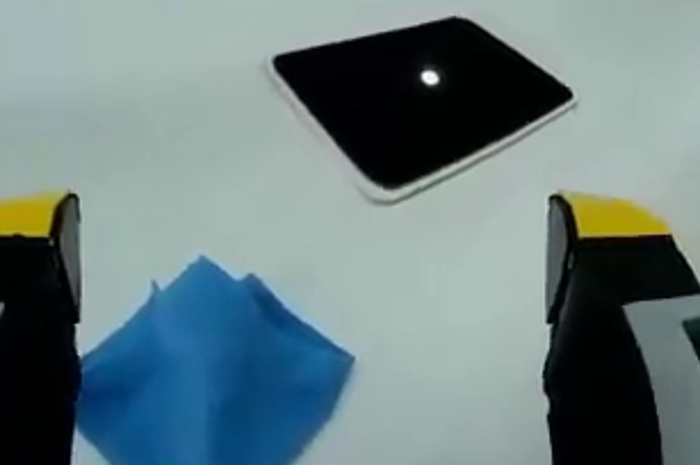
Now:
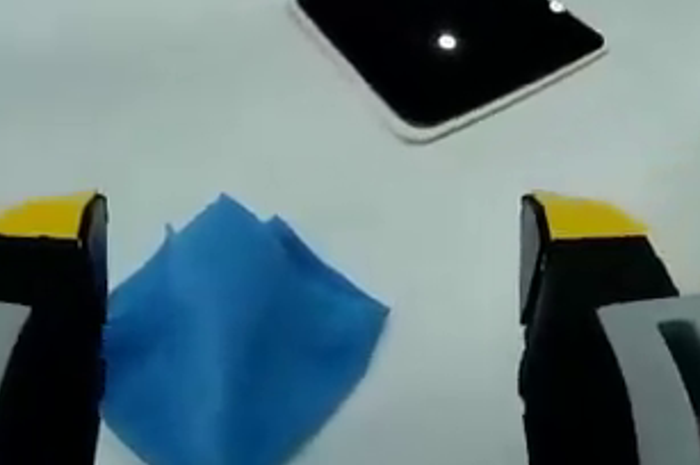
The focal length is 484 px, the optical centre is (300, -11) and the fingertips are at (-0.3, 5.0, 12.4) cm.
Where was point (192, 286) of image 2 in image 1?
[175, 336]
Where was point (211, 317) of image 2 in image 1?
[193, 362]
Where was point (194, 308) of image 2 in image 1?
[177, 355]
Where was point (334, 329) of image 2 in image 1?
[302, 376]
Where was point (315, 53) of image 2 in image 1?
[289, 116]
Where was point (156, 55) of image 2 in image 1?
[137, 116]
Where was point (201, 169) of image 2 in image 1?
[182, 229]
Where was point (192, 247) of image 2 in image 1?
[175, 302]
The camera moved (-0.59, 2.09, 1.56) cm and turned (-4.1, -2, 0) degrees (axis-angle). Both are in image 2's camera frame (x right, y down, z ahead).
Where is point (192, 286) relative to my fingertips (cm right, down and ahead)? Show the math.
In image 1: (175, 336)
Lens distortion: too large to triangulate
Depth by eye ≈ 14.7 cm
Right of the camera ≈ -3.9 cm
Down from the camera ≈ 10.6 cm
From the fingertips = (right, down, depth) - fingertips = (-3.9, 10.6, 14.7) - (-0.3, 5.0, 12.4) = (-3.6, 5.6, 2.3) cm
Would the fingertips close on that exact spot? no
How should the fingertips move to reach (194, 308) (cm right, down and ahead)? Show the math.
In image 1: (177, 355)
Lens distortion: too large to triangulate
Depth by eye ≈ 14.1 cm
Right of the camera ≈ -3.7 cm
Down from the camera ≈ 11.3 cm
From the fingertips = (right, down, depth) - fingertips = (-3.7, 11.3, 14.1) - (-0.3, 5.0, 12.4) = (-3.4, 6.3, 1.7) cm
Would the fingertips close on that exact spot? no
